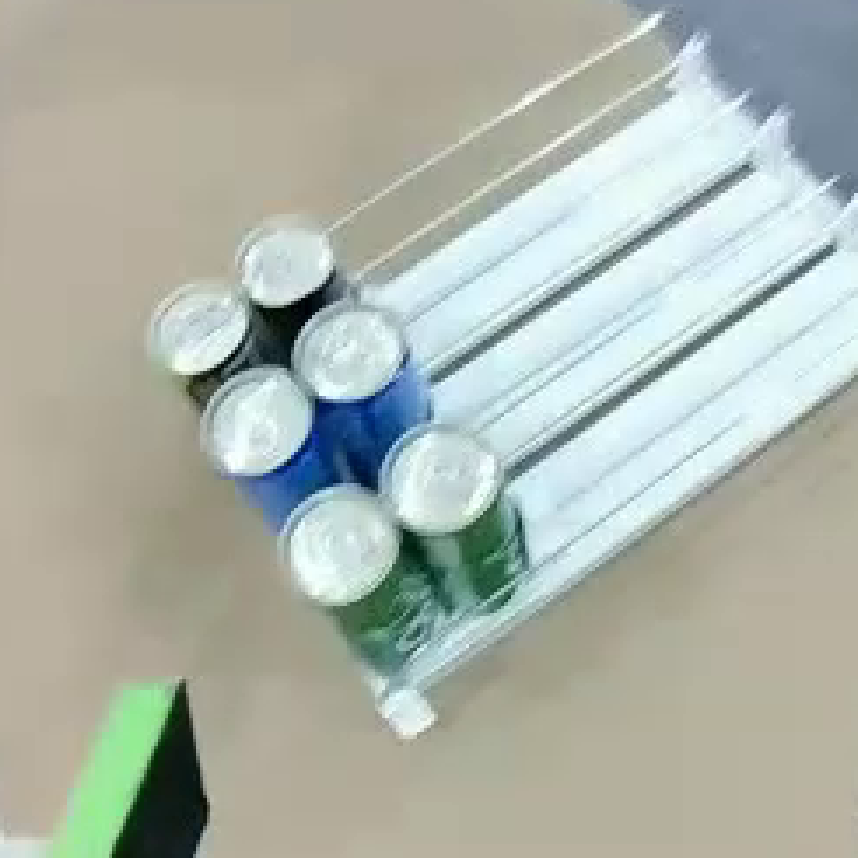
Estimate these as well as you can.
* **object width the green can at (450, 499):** 4.5 cm
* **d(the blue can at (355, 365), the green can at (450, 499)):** 7.9 cm
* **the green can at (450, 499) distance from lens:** 53.7 cm
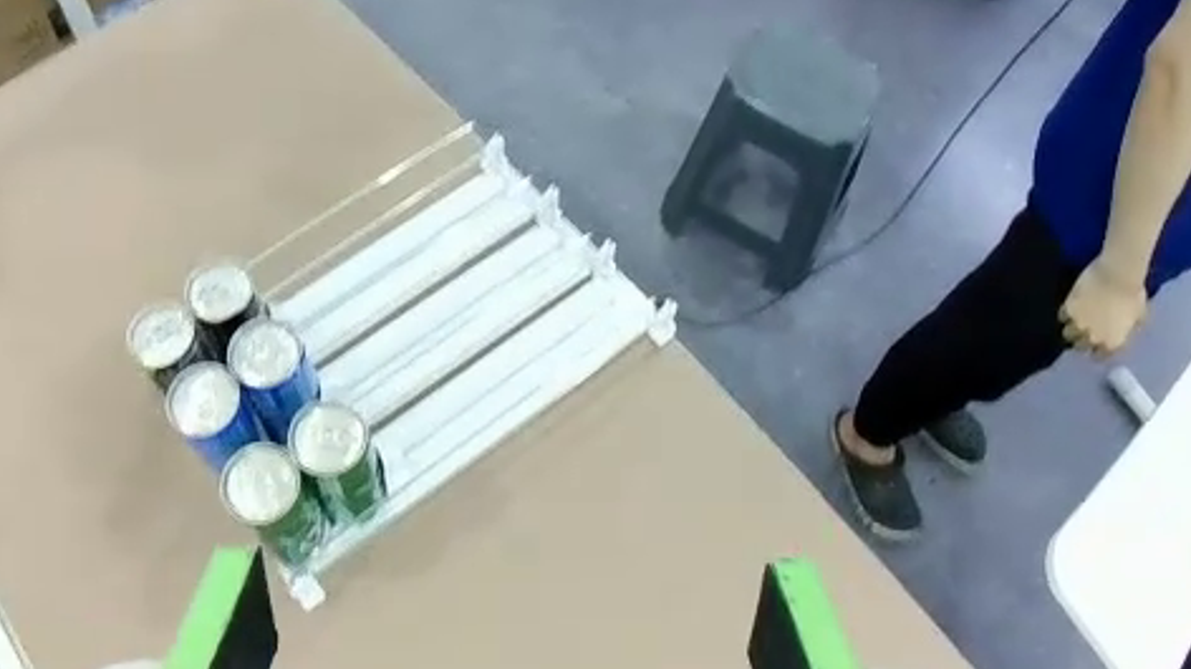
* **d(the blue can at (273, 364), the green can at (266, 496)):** 9.2 cm
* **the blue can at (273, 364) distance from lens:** 59.7 cm
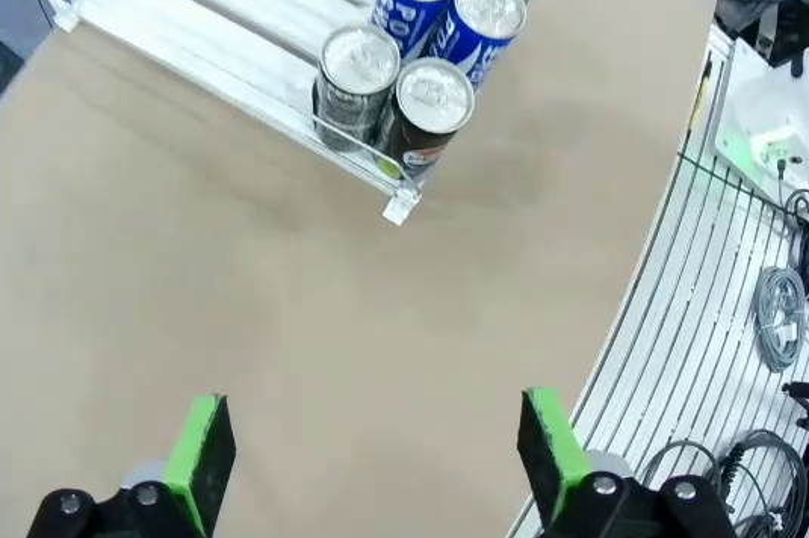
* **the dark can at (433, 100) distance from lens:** 34.2 cm
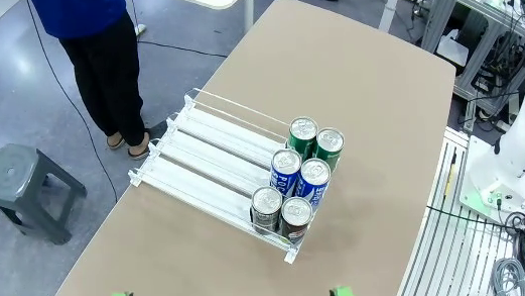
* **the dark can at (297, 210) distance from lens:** 59.3 cm
